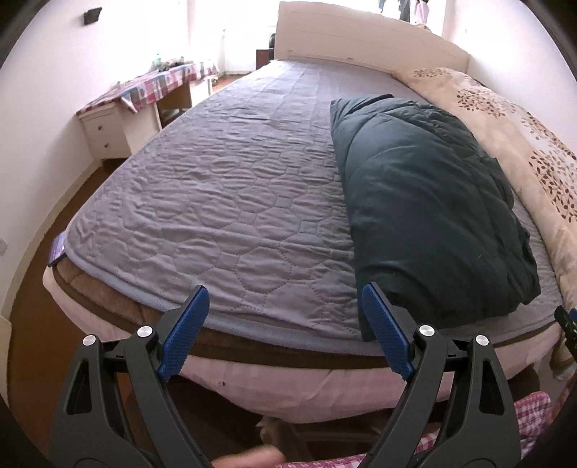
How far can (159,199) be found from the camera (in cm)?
28.2

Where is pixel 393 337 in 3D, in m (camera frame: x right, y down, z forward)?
(0.043, 0.042, 0.073)

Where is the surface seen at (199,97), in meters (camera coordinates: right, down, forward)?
(-0.786, -1.219, 1.617)

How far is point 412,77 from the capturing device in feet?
3.606

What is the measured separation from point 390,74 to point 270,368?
83.54 inches

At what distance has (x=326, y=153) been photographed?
36.6 centimetres

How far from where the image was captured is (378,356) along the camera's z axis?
0.170m

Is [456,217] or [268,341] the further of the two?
[268,341]

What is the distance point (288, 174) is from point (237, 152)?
0.107 meters

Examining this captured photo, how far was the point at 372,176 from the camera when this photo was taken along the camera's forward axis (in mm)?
184

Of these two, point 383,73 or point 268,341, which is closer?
point 268,341

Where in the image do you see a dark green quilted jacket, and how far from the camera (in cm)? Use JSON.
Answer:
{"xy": [426, 201], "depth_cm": 14.5}

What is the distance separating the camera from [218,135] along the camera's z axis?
0.404 meters

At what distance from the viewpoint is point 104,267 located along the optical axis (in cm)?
19.8

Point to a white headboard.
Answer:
(360, 39)

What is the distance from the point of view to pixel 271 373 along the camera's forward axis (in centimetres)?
16.9

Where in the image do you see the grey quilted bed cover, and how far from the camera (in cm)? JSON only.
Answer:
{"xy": [224, 201], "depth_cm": 27.9}

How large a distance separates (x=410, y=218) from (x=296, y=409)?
0.203m

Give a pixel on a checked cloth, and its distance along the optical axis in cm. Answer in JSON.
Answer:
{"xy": [151, 86], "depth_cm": 95.8}

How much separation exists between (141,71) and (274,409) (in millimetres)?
2291

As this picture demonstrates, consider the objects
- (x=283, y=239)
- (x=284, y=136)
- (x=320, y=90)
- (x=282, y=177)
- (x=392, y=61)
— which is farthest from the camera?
(x=392, y=61)
